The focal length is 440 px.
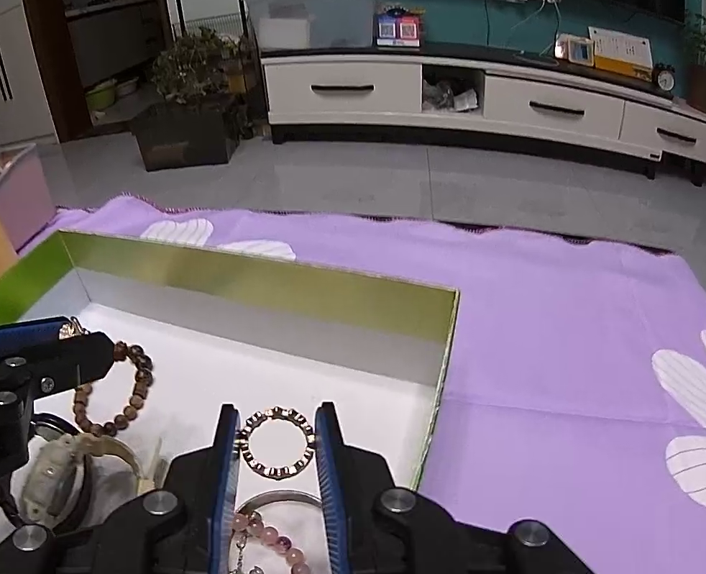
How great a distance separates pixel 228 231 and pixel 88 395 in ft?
0.658

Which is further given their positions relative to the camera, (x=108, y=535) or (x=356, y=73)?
(x=356, y=73)

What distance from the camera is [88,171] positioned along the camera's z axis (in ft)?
5.640

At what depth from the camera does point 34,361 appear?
4.37 inches

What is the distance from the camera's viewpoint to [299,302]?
0.239m

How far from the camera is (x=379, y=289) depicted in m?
0.218

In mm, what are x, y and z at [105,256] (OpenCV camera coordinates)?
(-167, -22, 267)

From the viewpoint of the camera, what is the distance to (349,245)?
0.372m

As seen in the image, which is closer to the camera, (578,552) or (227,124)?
(578,552)

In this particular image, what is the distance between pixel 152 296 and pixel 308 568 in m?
0.201

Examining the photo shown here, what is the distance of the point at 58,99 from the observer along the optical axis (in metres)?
2.007

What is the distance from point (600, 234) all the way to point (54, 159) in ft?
8.374

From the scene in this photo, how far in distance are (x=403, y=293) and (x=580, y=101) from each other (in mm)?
1678

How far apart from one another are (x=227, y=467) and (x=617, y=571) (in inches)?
8.06

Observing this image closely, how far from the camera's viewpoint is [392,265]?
13.72 inches

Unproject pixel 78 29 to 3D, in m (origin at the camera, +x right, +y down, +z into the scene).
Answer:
(-1.730, -1.765, 2.158)

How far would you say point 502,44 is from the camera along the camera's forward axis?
64.95 inches

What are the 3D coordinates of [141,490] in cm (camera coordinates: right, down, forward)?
(-9.4, 9.3, 16.9)

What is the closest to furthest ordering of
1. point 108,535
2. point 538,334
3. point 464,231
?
point 108,535, point 538,334, point 464,231

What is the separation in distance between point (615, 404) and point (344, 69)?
1.558m

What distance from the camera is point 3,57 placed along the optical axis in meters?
1.757

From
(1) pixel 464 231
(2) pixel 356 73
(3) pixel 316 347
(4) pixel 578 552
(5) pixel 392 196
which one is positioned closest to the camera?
(4) pixel 578 552

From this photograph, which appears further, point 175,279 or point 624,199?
point 624,199
